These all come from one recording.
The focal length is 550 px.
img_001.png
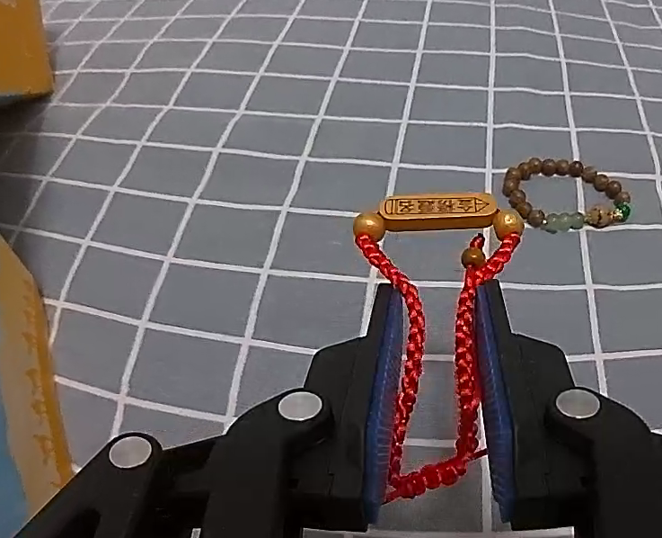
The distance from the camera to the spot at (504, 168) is 28.2 cm.
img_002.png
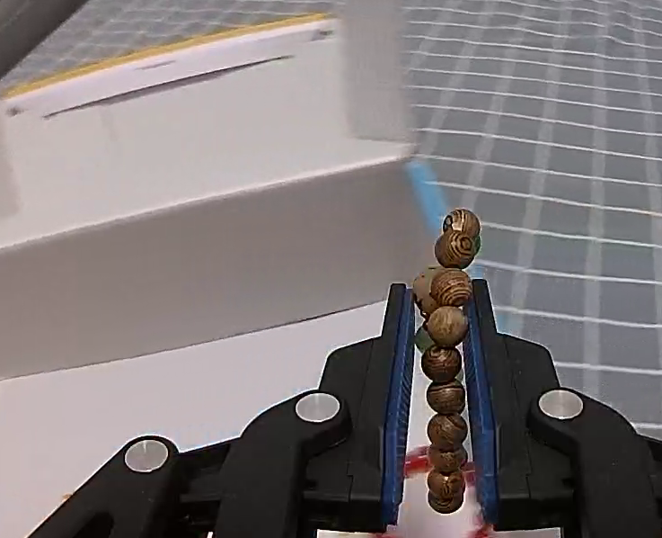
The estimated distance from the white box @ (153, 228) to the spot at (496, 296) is 21.8 cm.
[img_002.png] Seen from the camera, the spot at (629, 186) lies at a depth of 40.2 cm.
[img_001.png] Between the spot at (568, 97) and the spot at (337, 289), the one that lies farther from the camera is the spot at (568, 97).
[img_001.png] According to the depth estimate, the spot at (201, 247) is 26.8 cm from the camera.
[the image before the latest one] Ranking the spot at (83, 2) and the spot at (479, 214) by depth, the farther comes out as the spot at (83, 2).
